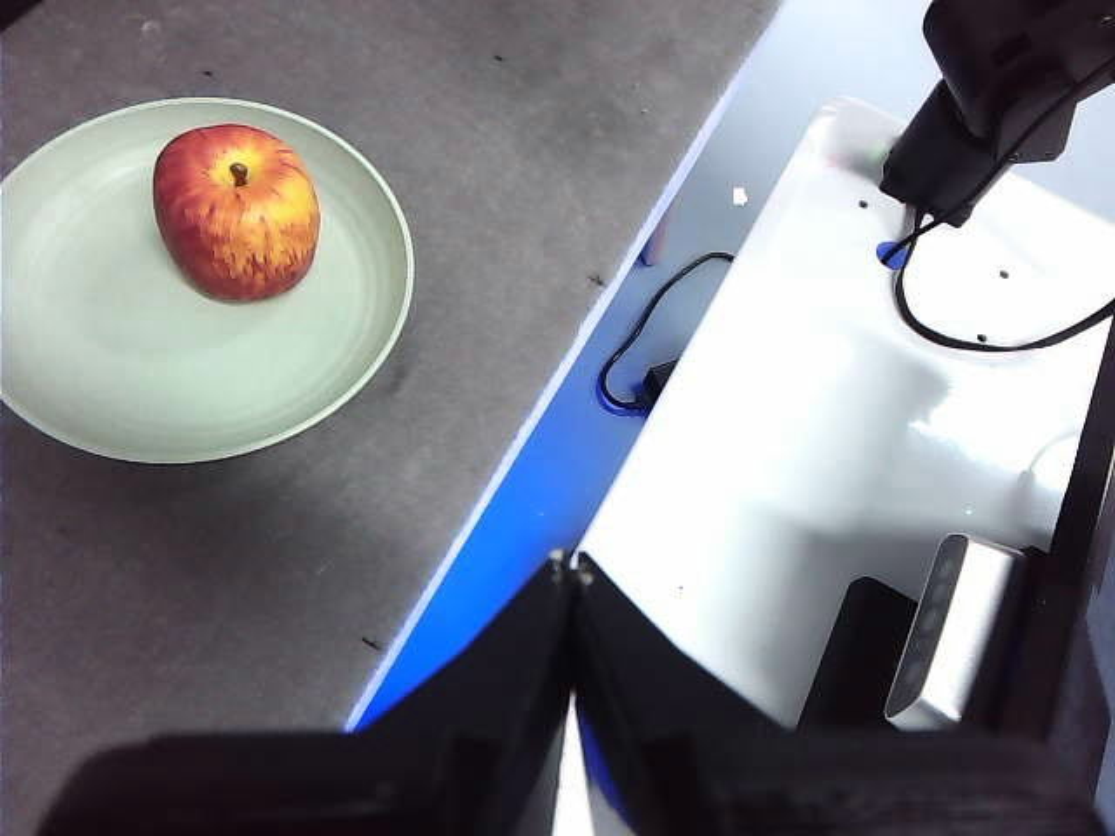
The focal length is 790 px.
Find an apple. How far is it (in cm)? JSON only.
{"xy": [237, 216], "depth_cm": 34.6}
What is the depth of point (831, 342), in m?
0.428
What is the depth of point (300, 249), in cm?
37.2
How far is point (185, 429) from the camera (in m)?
0.352
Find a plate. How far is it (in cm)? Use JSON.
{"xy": [133, 366], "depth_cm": 36.2}
